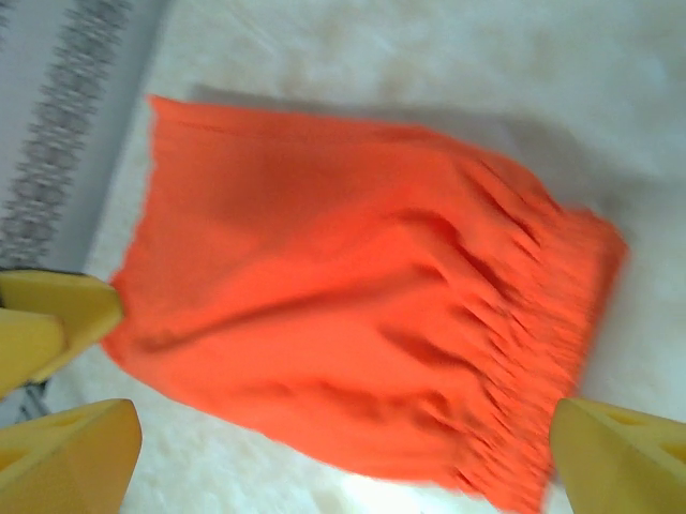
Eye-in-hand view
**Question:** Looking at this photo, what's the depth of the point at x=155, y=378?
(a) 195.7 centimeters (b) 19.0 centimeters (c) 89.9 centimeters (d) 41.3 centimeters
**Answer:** (d) 41.3 centimeters

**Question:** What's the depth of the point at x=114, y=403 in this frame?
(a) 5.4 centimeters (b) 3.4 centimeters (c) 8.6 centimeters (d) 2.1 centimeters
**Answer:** (c) 8.6 centimeters

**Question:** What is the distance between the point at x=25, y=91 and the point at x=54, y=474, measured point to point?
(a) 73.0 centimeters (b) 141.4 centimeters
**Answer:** (a) 73.0 centimeters

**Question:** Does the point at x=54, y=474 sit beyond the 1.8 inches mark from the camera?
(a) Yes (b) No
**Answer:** (a) Yes

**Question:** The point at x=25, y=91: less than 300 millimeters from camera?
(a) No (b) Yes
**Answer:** (a) No

